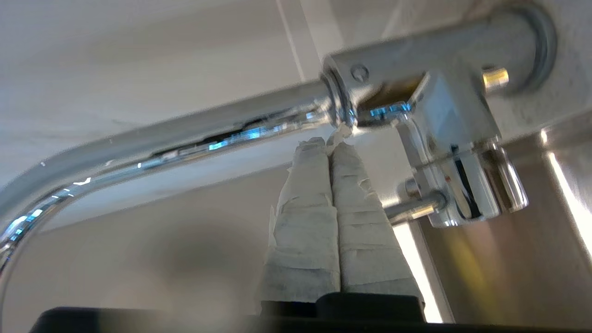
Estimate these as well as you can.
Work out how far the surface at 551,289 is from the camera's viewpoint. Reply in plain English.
The surface at 551,289 lies at roughly 15.4 inches from the camera.
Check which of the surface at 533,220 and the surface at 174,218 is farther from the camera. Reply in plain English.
From the camera's viewpoint, the farther of the surface at 533,220 and the surface at 174,218 is the surface at 174,218.
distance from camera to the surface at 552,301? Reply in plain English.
In camera coordinates, the surface at 552,301 has a depth of 15.4 inches.
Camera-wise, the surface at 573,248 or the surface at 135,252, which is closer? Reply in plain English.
Of the surface at 135,252 and the surface at 573,248, the one nearer the lens is the surface at 573,248.
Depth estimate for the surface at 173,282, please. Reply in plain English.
Seen from the camera, the surface at 173,282 lies at a depth of 19.8 inches.
